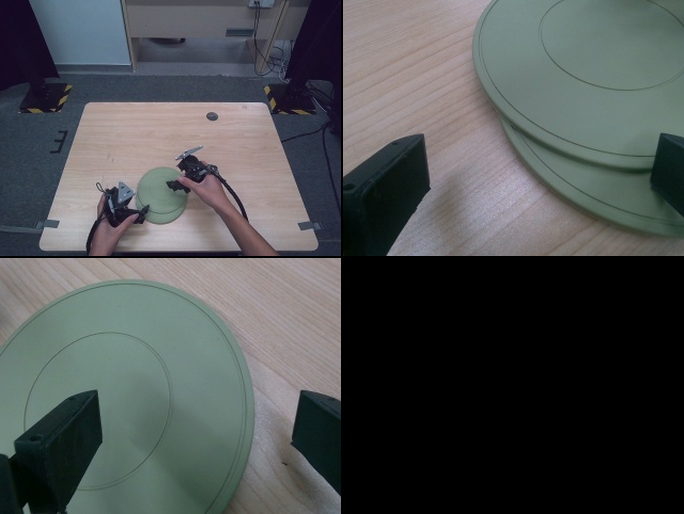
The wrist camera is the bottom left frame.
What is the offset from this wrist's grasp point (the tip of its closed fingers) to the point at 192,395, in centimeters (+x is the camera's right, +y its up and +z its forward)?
(-0.1, 0.2, 0.7)

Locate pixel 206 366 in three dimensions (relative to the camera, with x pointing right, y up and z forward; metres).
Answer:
(0.019, 0.010, 0.123)

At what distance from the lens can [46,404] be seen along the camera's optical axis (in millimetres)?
121

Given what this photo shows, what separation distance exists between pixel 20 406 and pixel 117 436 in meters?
0.062

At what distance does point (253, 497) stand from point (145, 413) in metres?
0.066

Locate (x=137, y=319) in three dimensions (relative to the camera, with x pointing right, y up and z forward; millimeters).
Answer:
(-20, 40, 139)

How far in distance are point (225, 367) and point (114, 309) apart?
0.077 m

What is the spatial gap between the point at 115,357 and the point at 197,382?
0.050 m

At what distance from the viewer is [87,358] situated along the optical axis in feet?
0.450

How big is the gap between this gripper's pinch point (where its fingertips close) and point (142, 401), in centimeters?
2.9

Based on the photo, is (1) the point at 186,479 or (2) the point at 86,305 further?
(2) the point at 86,305

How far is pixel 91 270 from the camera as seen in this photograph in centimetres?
17.6

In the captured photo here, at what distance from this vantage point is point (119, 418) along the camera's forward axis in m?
0.123

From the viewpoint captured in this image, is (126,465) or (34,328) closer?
(126,465)

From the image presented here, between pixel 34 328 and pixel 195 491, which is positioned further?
pixel 34 328

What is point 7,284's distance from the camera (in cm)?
19.1

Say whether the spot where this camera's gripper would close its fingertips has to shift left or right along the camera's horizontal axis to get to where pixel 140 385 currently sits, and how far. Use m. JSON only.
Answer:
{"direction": "left", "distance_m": 0.028}

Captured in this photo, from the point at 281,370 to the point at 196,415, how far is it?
53 millimetres

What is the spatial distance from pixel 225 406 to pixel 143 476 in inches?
2.06

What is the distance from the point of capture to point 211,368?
0.401 feet

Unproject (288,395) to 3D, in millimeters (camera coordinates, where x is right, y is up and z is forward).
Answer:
(62, -5, 119)

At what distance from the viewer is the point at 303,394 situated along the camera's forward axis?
0.272 ft

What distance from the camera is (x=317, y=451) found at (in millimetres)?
78

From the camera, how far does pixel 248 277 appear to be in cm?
14.5

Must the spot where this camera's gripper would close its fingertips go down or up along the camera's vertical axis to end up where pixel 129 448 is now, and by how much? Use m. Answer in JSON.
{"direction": "down", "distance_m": 0.025}
